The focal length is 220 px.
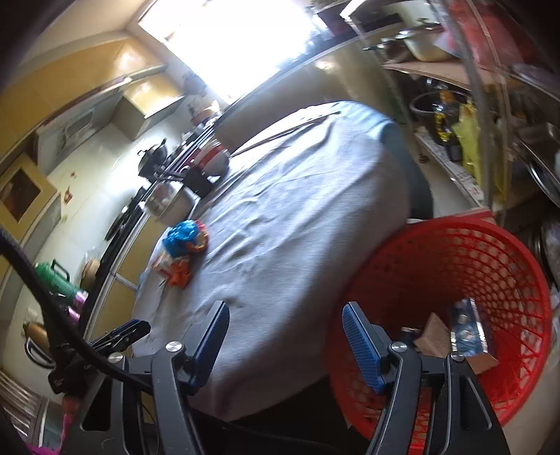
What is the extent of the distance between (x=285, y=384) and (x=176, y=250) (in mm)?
331

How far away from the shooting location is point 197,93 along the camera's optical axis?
1687 millimetres

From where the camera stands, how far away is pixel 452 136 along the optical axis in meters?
0.501

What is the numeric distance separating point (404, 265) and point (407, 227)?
4.7 centimetres

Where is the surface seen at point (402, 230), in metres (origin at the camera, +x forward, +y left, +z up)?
(0.219, -0.135, 0.018)

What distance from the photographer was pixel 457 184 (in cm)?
56.0

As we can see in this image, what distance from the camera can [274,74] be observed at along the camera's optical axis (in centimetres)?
118.2

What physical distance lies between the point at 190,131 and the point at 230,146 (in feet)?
2.020

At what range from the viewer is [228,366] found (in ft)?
0.648

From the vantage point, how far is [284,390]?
18.9 centimetres

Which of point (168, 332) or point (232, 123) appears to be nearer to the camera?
point (168, 332)

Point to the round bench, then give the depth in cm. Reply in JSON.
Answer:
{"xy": [298, 196], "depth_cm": 30.3}

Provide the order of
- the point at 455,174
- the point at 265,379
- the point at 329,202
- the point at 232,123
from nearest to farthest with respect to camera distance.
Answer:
the point at 265,379 < the point at 329,202 < the point at 455,174 < the point at 232,123

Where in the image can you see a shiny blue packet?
(467, 329)

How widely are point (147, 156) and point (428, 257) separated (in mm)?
1554

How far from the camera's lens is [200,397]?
200 mm

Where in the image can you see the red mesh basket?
(490, 259)

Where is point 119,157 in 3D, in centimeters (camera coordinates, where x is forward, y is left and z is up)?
(126.6, 134.1, 72.7)

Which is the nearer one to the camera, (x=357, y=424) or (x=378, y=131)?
(x=357, y=424)

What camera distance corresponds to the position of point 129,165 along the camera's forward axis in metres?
1.341
